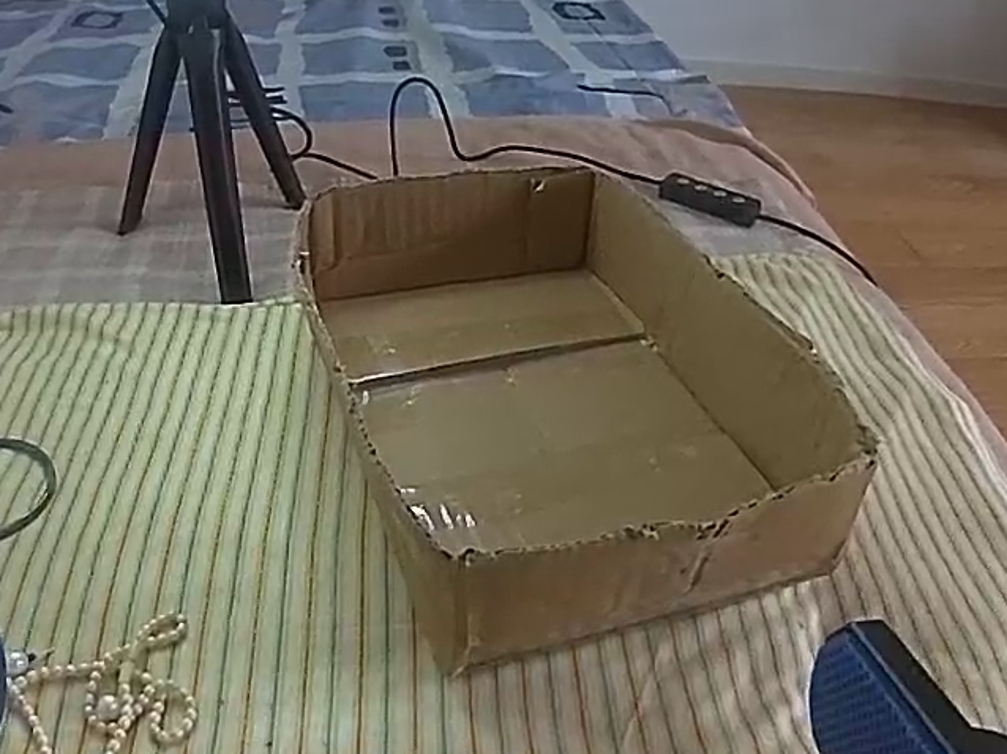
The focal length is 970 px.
Query: For my lab report, what is the width of the cardboard box located at (597, 440) in inches? No need to be exact.
Result: 7
Query: Tell me how far it is between the tripod located at (202, 48) and the cardboard box located at (597, 440). Use inches. No need to be exact.
Result: 11
Query: I need to know which is nearer the camera, the tripod located at (202, 48) or the cardboard box located at (597, 440).
Result: cardboard box
